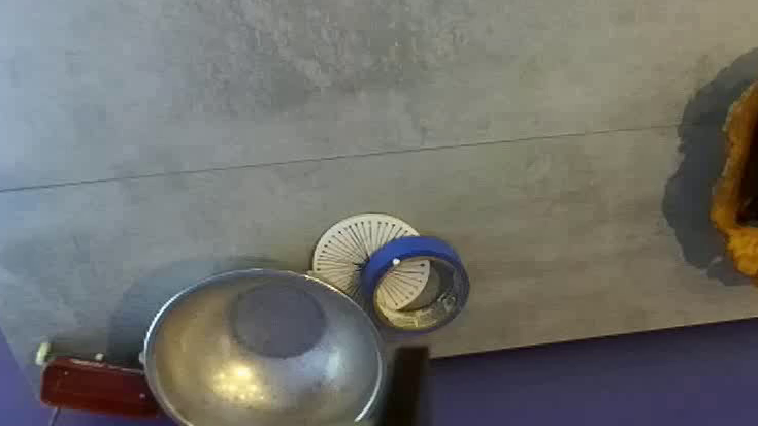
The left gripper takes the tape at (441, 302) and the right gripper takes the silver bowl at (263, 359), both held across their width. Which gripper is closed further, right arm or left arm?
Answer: left arm
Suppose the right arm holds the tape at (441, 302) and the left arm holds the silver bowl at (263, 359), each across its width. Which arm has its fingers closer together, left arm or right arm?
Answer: right arm
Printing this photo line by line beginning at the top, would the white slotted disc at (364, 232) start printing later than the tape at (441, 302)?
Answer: no
